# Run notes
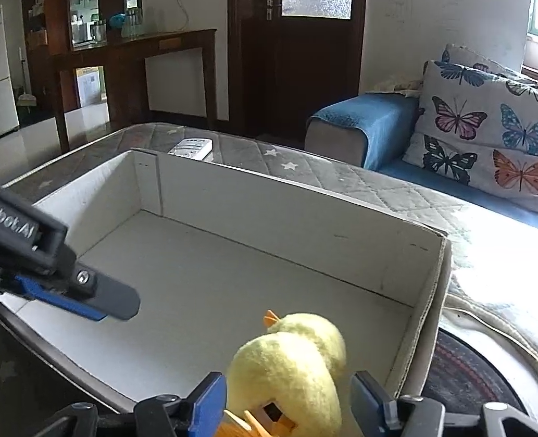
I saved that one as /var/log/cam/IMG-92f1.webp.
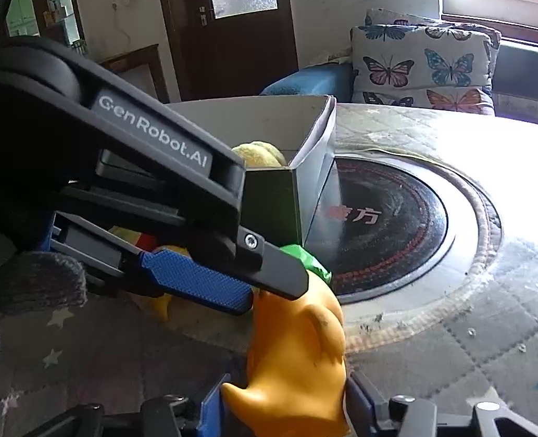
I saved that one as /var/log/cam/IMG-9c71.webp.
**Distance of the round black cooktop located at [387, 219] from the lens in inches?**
12.1

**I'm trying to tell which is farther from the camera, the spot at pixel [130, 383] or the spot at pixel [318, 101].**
spot at pixel [318, 101]

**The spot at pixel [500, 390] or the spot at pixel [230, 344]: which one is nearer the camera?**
spot at pixel [500, 390]

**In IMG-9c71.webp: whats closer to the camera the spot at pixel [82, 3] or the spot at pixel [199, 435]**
spot at pixel [199, 435]

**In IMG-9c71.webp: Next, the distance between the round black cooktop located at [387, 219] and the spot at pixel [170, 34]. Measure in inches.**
96.8

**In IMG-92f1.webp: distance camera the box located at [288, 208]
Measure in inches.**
11.2

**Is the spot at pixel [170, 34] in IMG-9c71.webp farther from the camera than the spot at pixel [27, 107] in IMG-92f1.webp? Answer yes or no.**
no

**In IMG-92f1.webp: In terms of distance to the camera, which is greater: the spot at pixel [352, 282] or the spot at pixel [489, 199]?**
spot at pixel [489, 199]

